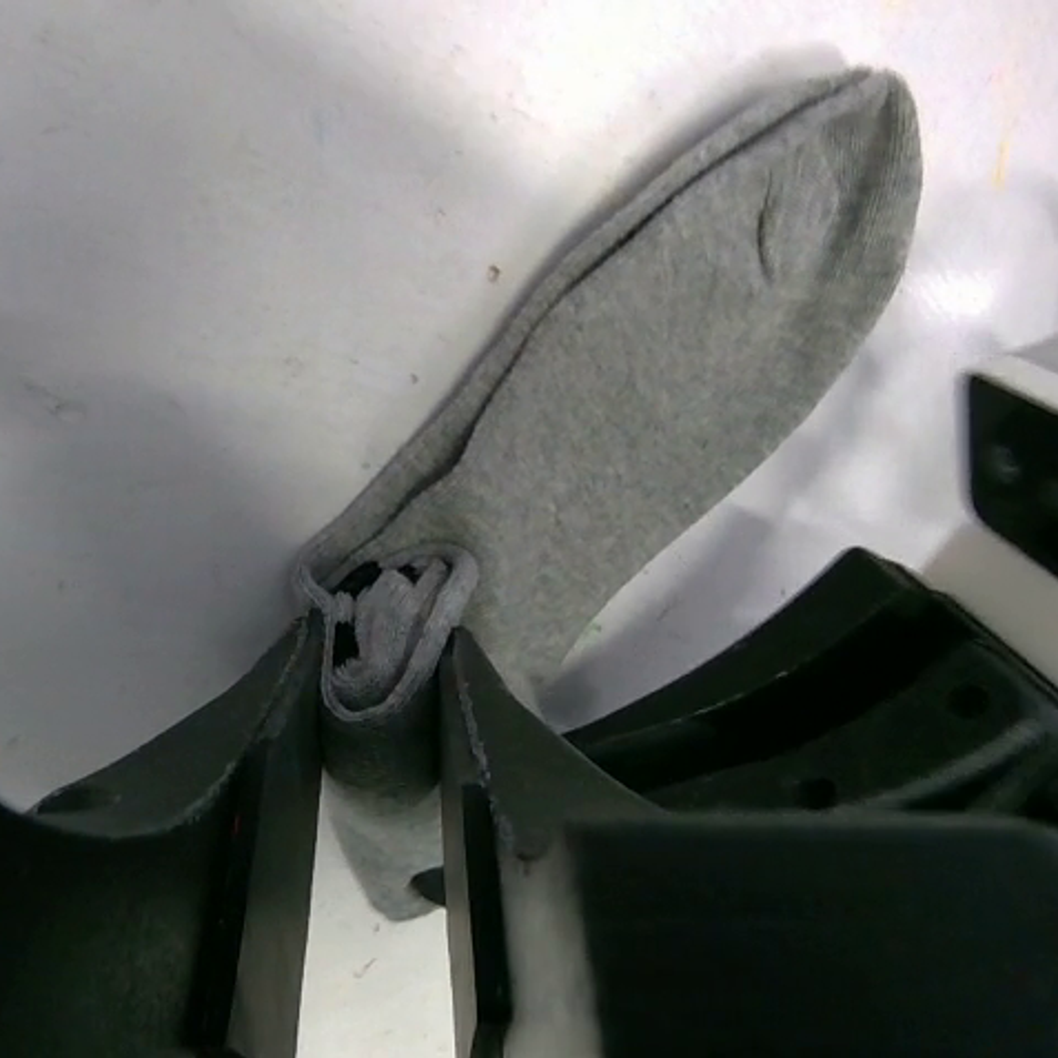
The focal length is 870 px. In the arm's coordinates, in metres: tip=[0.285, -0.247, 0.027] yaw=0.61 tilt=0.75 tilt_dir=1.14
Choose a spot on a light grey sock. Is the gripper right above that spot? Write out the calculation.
Light grey sock: at (693, 327)
Spot straight below the gripper: (386, 641)
Error right in the image ≈ 0.089 m
Error up in the image ≈ 0.037 m
Image right, in the arm's axes = (cos(yaw), sin(yaw)) = (cos(0.61), sin(0.61)) = (0.820, 0.573)
Image up, in the arm's axes = (-sin(yaw), cos(yaw)) = (-0.573, 0.820)
Move = error right × image right + error up × image up = 0.089 × (0.820, 0.573) + 0.037 × (-0.573, 0.820) = (0.052, 0.081) m
New position = tip + move = (0.285, -0.247) + (0.052, 0.081) = (0.337, -0.166) m
Length of the move = √(0.052² + 0.081²) = 0.096 m
Lined up (within 0.02 m)? 0.096 ≥ 0.02, so no
